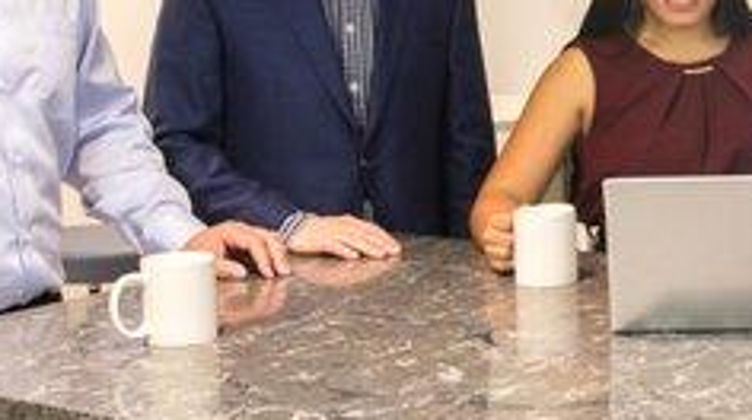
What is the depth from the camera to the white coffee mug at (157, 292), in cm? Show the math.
Edges: (106, 298), (218, 298)
Real size across the line of sight ≈ 12.0 cm
Size in pixels = 218 - 106 = 112 px
Focal length ≈ 1760 px
Depth = focal length * real size / size in pixels = 1760 * 12.0 / 112 = 188.6 cm
